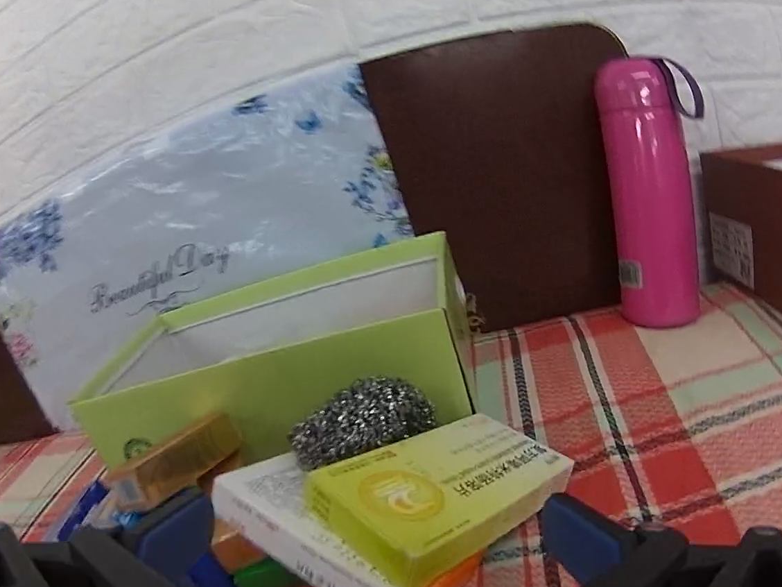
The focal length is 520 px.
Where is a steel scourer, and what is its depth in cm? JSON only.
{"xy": [365, 416], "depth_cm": 24.7}
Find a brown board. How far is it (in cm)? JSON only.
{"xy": [500, 177], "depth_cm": 37.9}
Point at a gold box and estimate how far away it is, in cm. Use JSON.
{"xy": [181, 461], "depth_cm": 25.9}
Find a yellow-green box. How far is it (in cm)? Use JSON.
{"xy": [437, 496], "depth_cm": 21.0}
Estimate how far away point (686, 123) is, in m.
0.353
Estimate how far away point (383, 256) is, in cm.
41.0
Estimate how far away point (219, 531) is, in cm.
23.9
